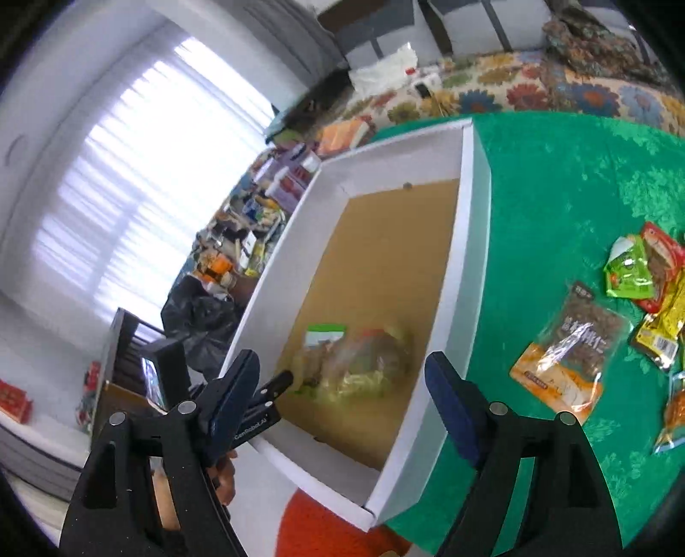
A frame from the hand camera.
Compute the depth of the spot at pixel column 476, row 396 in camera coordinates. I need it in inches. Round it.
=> 3 inches
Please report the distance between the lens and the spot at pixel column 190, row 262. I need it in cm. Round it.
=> 116 centimetres
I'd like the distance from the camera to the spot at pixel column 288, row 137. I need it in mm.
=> 1381 millimetres
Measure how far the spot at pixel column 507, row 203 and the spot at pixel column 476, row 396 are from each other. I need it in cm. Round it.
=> 34 centimetres
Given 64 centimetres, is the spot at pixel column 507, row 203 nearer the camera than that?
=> Yes
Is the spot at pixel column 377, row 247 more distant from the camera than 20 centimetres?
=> Yes
